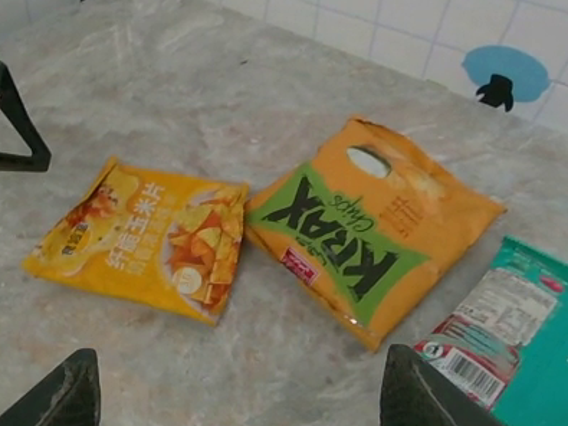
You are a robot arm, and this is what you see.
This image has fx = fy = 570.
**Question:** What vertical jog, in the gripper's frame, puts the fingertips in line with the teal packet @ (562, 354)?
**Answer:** down 187 mm

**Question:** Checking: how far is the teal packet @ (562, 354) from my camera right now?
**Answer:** 355 mm

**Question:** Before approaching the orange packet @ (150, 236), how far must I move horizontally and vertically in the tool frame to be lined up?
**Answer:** left 69 mm / down 164 mm

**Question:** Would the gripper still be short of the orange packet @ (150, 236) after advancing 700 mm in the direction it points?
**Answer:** nope

